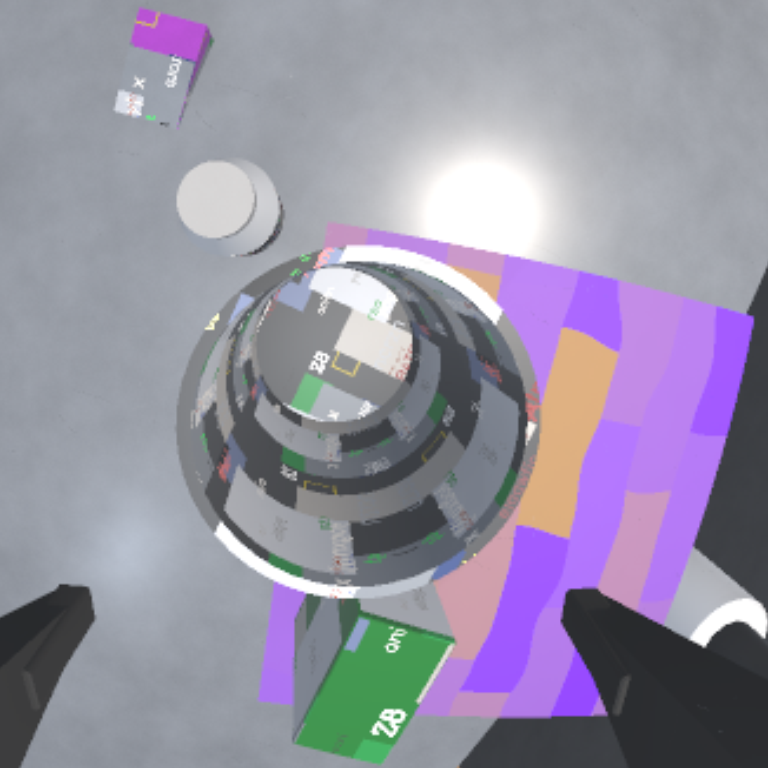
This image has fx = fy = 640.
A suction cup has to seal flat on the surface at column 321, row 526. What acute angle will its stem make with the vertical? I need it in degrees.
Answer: 89
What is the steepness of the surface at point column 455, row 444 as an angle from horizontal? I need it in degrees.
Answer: 89
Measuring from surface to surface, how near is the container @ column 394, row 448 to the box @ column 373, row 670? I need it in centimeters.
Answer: 5.0
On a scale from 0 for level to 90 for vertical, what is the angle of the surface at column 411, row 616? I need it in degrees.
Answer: 90
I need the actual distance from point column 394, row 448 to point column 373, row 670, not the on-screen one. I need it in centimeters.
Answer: 11.0
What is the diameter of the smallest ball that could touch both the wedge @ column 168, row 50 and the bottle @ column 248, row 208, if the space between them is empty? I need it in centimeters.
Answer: 4.6
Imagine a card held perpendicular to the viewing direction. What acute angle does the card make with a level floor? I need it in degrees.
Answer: 14
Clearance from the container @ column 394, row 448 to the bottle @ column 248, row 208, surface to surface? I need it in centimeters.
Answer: 1.5
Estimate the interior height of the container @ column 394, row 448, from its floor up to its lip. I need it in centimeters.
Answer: 18.7
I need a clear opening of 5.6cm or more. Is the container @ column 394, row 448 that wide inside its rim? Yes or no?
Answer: yes
